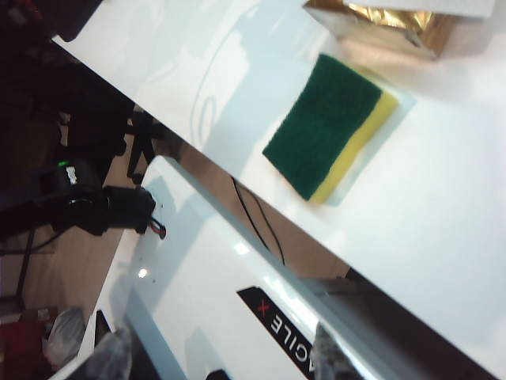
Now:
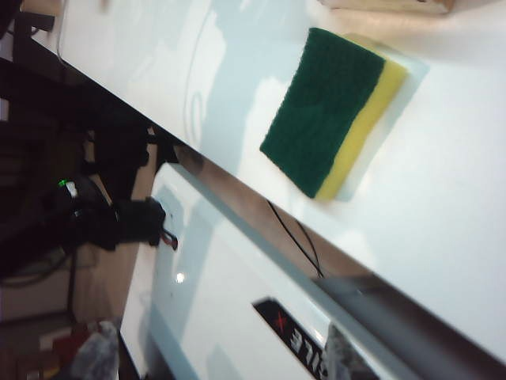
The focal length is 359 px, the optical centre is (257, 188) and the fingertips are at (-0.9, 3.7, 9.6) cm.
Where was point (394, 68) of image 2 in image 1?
[387, 98]
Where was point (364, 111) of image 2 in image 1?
[360, 130]
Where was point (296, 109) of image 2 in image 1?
[300, 122]
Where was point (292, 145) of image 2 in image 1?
[293, 152]
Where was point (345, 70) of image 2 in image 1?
[347, 93]
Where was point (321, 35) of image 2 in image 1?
[329, 61]
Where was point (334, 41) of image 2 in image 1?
[340, 68]
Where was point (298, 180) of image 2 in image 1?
[296, 184]
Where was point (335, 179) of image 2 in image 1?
[328, 186]
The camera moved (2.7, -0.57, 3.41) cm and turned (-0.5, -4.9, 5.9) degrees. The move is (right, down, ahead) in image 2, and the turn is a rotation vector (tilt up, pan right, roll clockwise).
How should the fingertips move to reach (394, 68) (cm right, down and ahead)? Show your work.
Match in image 1: (387, 98)
Lens distortion: small
With the camera's turn undone = (387, 98) rotated by (0.5, 4.9, -5.9) degrees = (413, 76)
Disparity in x = 413 - 394 = 19 px
Pixels from centre = 413 - 257 = 156 px
Depth = (focal length * move right - pixels from centre * move ahead) / disparity = (359 * 2.7 - 156 * 3.41) / 19 = (969.3 - 531.96) / 19 = 437.34 / 19 = 23.0 cm
Right of the camera = (x - centre x) * depth / focal length = (394 - 257) * 23.0 / 359 = 8.8 cm
Down from the camera = (y - centre y) * depth / focal length = (68 - 188) * 23.0 / 359 = -7.7 cm
Offset = (right, down, depth) - fingertips = (8.8, -7.7, 23.0) - (-0.9, 3.7, 9.6) = (9.7, -11.4, 13.4) cm
If I closed now, would that point be between the fingertips? no
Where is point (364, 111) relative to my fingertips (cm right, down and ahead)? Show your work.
Match in image 1: (360, 130)
Lens distortion: small
With the camera's turn undone = (360, 130) rotated by (0.5, 4.9, -5.9) degrees = (387, 113)
Disparity in x = 387 - 364 = 23 px
Pixels from centre = 387 - 257 = 130 px
Depth = (focal length * move right - pixels from centre * move ahead) / disparity = (359 * 2.7 - 130 * 3.41) / 23 = (969.3 - 443.3) / 23 = 526 / 23 = 22.9 cm
Right of the camera = (x - centre x) * depth / focal length = (364 - 257) * 22.9 / 359 = 6.8 cm
Down from the camera = (y - centre y) * depth / focal length = (111 - 188) * 22.9 / 359 = -4.9 cm
Offset = (right, down, depth) - fingertips = (6.8, -4.9, 22.9) - (-0.9, 3.7, 9.6) = (7.7, -8.6, 13.3) cm
If I closed now, would that point be between the fingertips? no
